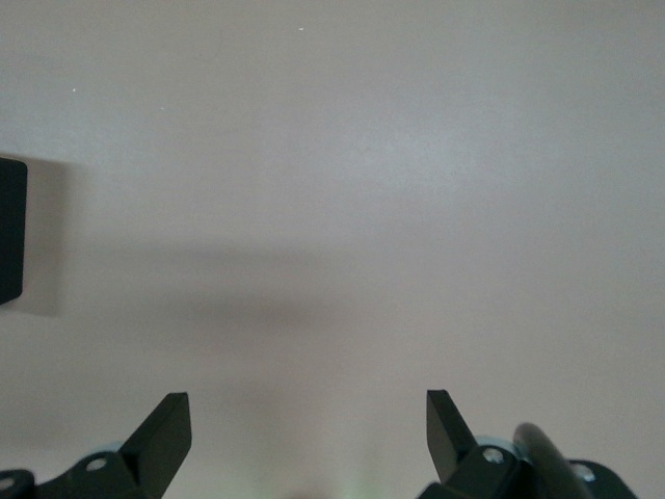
<question>the depth at the spot at pixel (117,156)? Use cm. Leave out the unit.</question>
<answer>61.9</answer>
<question>What's the depth of the spot at pixel (648,115) in this frame? Use cm. Leave out the unit.</question>
<answer>59.1</answer>
<question>How far away does the spot at pixel (278,31) sit from the point where this was shot? Use cm. Leave out the unit.</question>
<answer>58.9</answer>
<question>How far away from the viewer does the spot at pixel (234,76) sit? Use cm. Leave out the unit.</question>
<answer>59.9</answer>
<question>Quick sanity check: the spot at pixel (436,112) more than 81 centimetres out from the camera? (Y/N)</question>
<answer>N</answer>
<question>what depth is the spot at pixel (92,301) at
Use cm. Leave out the unit.</question>
<answer>65.2</answer>
